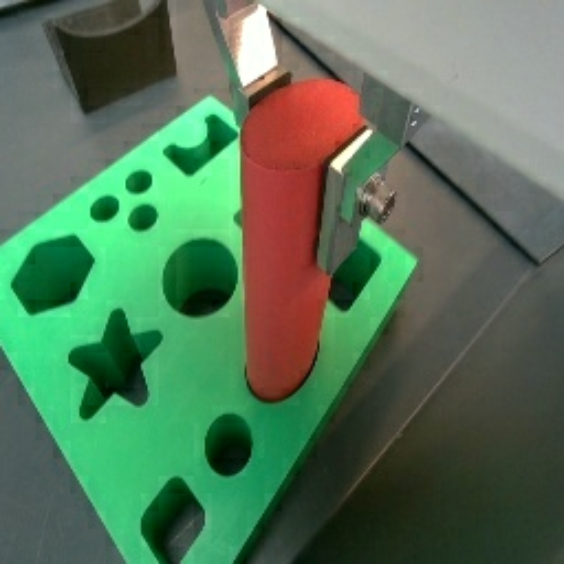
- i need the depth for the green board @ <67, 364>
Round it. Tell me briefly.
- Maybe 8 inches.
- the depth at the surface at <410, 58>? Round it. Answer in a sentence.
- It's about 3 inches away.
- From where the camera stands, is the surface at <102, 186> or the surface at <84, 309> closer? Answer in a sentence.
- The surface at <84, 309> sits closer.
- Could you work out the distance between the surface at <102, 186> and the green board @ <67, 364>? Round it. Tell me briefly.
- 5 inches
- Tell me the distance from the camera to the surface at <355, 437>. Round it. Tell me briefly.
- About 10 inches from the camera.
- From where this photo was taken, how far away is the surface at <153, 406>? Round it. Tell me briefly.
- Close to 8 inches.
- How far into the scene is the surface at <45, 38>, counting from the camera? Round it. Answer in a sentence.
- That's 18 inches.
